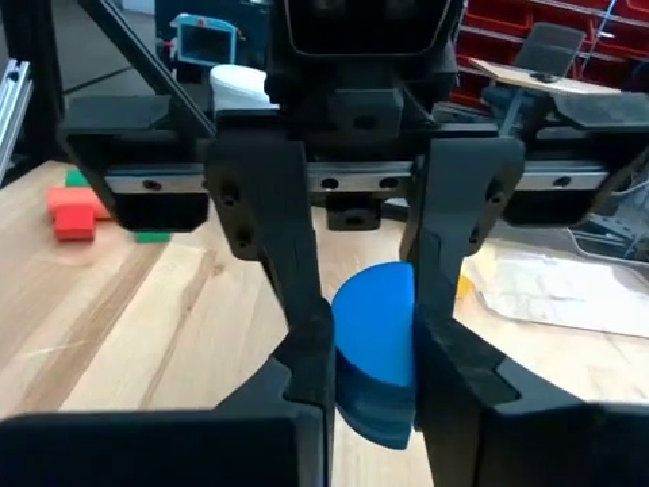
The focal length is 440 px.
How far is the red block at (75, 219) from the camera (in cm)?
38.8
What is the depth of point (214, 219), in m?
0.459
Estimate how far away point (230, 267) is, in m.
0.396
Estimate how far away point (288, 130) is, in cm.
14.3
